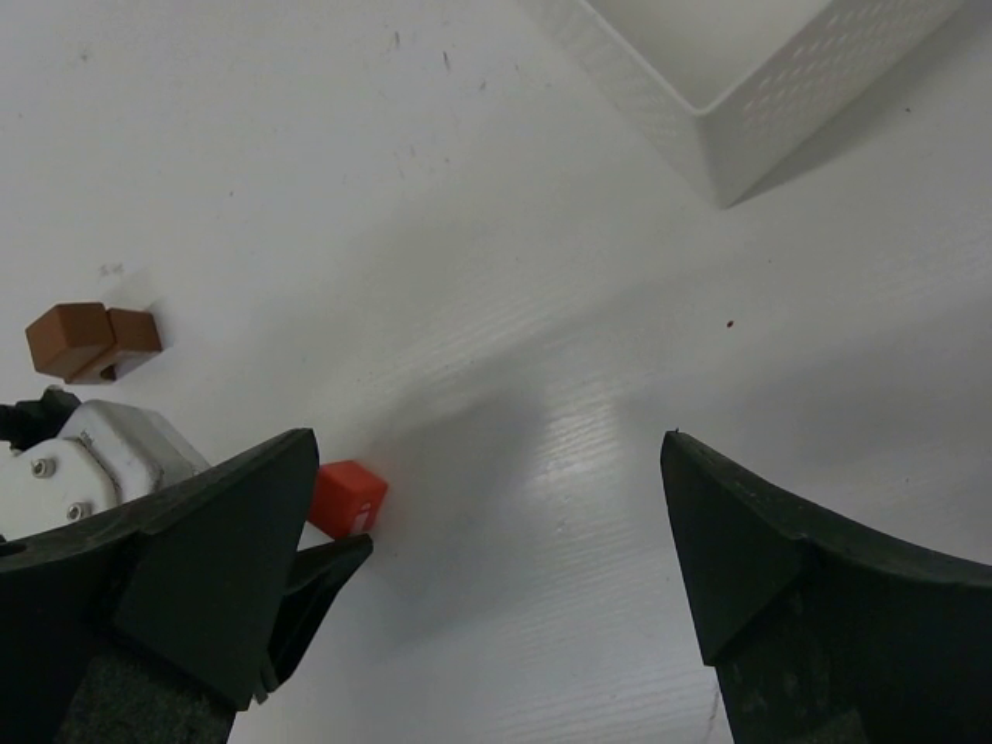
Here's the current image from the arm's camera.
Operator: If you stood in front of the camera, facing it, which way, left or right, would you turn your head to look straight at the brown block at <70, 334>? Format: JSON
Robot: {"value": "right"}
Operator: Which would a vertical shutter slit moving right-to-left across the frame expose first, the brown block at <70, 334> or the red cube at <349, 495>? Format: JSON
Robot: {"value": "the red cube"}
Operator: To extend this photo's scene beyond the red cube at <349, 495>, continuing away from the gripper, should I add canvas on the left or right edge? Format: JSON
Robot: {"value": "left"}
